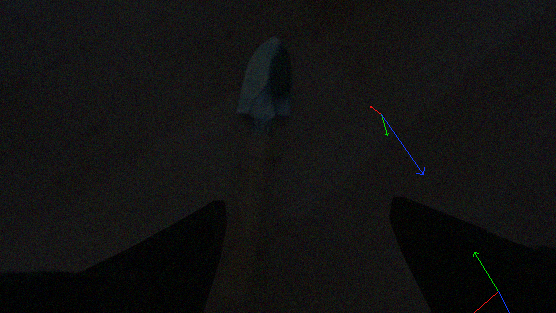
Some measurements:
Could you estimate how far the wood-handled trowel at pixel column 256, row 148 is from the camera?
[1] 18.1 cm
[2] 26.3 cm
1
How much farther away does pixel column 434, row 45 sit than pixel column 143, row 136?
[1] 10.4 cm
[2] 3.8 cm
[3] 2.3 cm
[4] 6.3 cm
2
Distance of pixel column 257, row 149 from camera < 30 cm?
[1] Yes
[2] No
1
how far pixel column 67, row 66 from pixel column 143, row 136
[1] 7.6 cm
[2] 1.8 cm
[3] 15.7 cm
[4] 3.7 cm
1
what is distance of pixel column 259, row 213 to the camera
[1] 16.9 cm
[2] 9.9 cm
1
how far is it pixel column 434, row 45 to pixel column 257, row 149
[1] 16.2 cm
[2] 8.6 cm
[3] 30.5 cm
1
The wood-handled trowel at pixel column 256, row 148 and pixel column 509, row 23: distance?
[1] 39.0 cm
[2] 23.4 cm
2
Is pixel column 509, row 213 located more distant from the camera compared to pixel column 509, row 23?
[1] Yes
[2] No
2
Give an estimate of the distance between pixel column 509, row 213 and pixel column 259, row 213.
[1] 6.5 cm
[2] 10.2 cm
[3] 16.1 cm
3
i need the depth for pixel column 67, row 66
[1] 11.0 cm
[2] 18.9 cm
2
